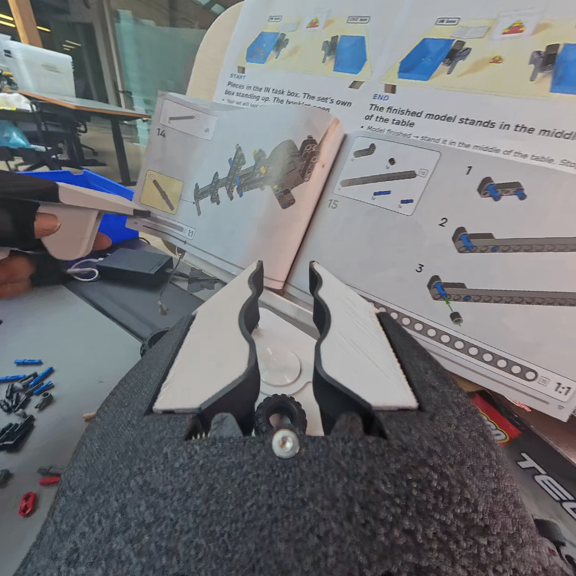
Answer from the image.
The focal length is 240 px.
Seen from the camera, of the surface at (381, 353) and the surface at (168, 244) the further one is the surface at (168, 244).
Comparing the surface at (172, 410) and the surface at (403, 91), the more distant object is the surface at (403, 91).
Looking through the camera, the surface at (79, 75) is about 444.2cm away.
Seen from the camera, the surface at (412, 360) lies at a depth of 7.5cm.
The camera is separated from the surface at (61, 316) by 34.6cm.
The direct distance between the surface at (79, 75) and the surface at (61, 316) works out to 667.5cm.
